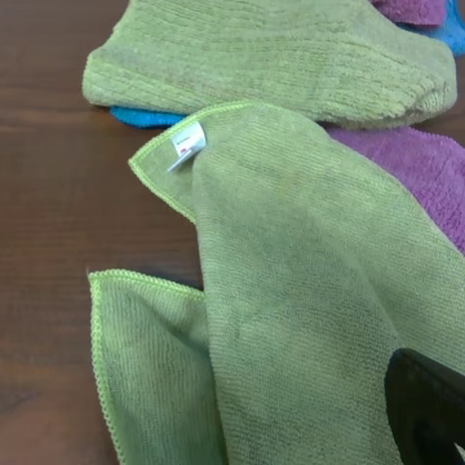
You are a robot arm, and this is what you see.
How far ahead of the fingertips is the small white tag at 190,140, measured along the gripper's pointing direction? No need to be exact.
18 centimeters
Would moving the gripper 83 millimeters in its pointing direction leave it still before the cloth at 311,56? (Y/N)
Y
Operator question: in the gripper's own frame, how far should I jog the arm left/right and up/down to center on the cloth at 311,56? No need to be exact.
8 centimeters to the right; 6 centimeters up
